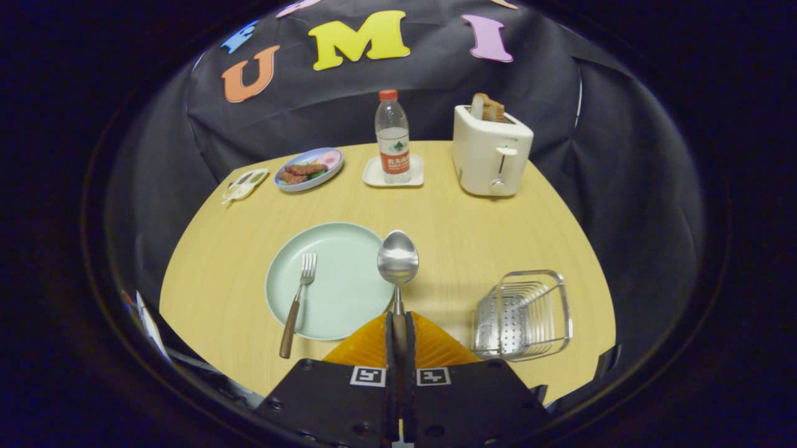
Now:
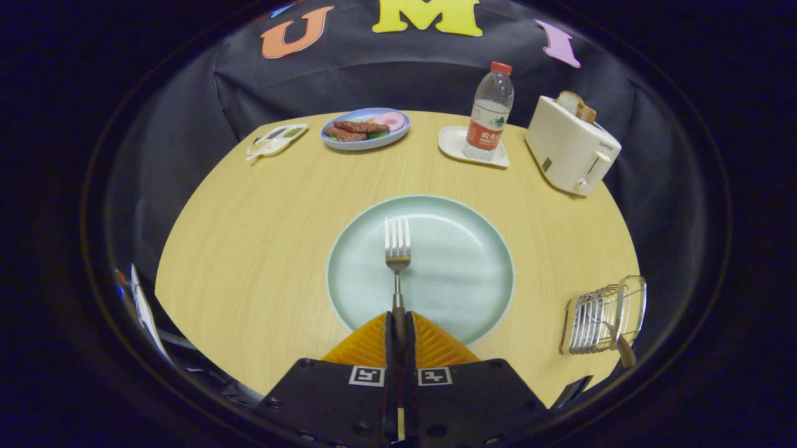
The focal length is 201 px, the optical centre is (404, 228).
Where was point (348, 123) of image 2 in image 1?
[294, 167]
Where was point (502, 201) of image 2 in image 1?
[410, 217]
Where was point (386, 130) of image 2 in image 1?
[323, 170]
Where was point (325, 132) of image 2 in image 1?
[278, 176]
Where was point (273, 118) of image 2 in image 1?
[243, 160]
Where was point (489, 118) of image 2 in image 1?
[388, 146]
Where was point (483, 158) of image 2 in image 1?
[401, 181]
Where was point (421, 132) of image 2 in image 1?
[353, 166]
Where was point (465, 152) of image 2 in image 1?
[385, 178]
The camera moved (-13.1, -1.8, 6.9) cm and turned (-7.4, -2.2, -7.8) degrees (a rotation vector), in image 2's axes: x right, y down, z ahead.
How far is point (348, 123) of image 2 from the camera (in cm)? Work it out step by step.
In image 1: (294, 167)
Lens distortion: too large to triangulate
Depth by eye ≈ 39.6 cm
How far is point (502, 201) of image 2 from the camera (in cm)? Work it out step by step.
In image 1: (410, 217)
Lens distortion: too large to triangulate
Depth by eye ≈ 30.1 cm
